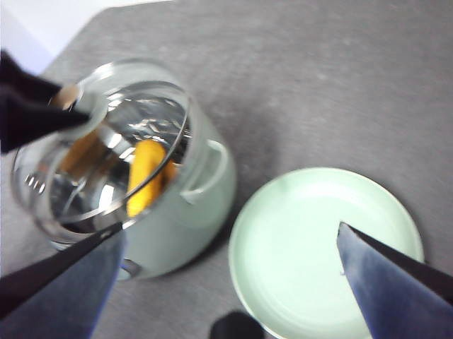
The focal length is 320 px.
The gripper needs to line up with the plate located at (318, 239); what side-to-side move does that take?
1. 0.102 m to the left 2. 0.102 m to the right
2
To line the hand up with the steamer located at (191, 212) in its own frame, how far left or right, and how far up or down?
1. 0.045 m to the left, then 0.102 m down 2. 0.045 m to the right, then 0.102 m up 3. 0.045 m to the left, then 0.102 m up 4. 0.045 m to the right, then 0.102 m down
1
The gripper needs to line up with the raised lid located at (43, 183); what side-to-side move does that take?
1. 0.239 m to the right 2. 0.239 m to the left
2
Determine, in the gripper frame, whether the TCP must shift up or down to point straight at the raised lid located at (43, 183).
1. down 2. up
1
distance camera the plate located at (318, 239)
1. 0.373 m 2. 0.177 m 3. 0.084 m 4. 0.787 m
1
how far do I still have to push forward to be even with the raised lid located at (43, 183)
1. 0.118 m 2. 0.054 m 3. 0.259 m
3
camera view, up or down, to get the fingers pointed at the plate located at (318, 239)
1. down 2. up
1
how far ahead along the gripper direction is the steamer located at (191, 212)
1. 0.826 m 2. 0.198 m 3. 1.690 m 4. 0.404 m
2
